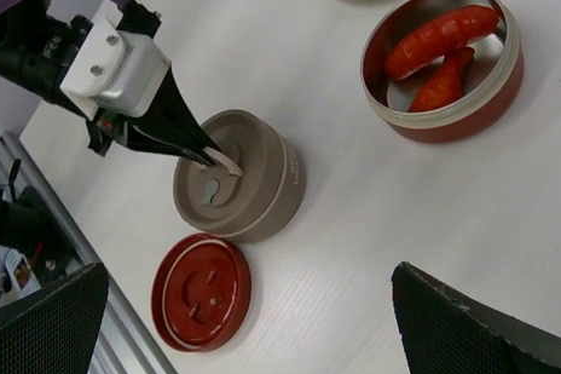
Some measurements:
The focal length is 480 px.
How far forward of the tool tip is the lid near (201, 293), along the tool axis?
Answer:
about 15.9 centimetres
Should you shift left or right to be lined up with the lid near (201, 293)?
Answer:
left
